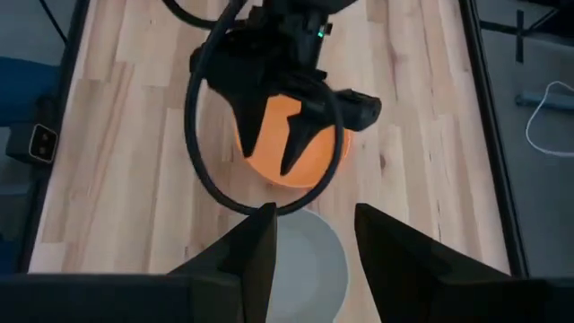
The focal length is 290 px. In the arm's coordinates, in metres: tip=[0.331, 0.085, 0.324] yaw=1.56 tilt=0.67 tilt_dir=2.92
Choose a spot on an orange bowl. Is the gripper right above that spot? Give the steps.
Orange bowl: pixel (316, 160)
Spot straight below the gripper: (258, 241)
Error right in the picture ~ 0.075 m
Error up in the picture ~ 0.111 m
Picture right, in the arm's axes = (cos(yaw), sin(yaw)) = (cos(1.56), sin(1.56)) = (0.011, 1.000)
Picture up, in the arm's axes = (-sin(yaw), cos(yaw)) = (-1.000, 0.011)
Move = error right * picture right + error up * picture up = 0.075 * (0.011, 1.000) + 0.111 * (-1.000, 0.011) = (-0.110, 0.076) m
New position = tip + move = (0.331, 0.085) + (-0.110, 0.076) = (0.221, 0.161) m
Distance to move = sqrt((-0.110)**2 + 0.076**2) = 0.134 m
Lined up (within 0.02 m)? 0.134 >= 0.02, so no
